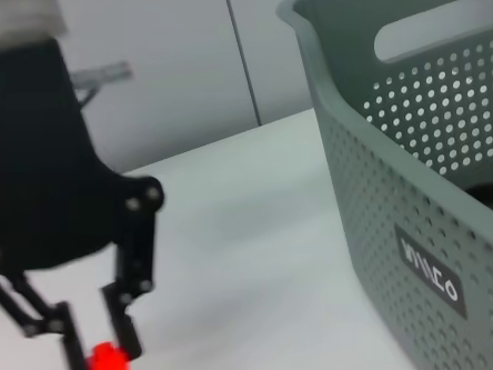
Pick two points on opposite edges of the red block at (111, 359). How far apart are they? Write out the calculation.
True span ≈ 2.0 cm
Opposite edges: (88, 367), (126, 355)
Span in the image = √((126 - 88)² + (367 - 355)²) = 40 px
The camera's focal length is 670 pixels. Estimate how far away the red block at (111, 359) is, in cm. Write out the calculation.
Depth = focal length · true span / span in the image = 670 · 2.0 / 40 = 33.5 cm
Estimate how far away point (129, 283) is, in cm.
34.6
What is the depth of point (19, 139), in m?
0.298
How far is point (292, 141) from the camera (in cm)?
66.3
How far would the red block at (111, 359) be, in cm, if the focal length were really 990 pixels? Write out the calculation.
Depth = focal length · true span / span in the image = 990 · 2.0 / 40 = 49.5 cm
